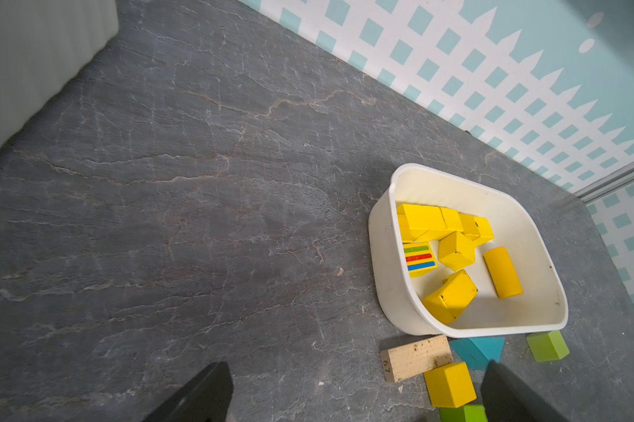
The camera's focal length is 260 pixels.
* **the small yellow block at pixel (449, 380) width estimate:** 4.0 cm.
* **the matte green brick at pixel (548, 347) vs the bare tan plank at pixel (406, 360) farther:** The matte green brick.
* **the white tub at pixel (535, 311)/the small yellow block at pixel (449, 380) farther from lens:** The white tub.
